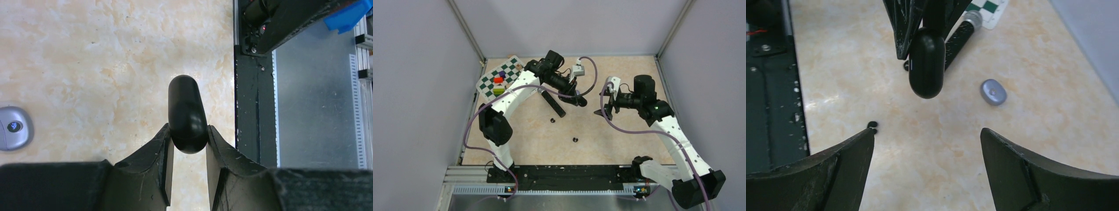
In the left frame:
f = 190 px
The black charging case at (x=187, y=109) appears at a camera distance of 117 millimetres.
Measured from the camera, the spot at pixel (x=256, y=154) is 454 millimetres away.
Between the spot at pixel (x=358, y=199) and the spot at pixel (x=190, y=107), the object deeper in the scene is the spot at pixel (x=190, y=107).
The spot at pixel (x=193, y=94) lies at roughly 131 millimetres from the camera.
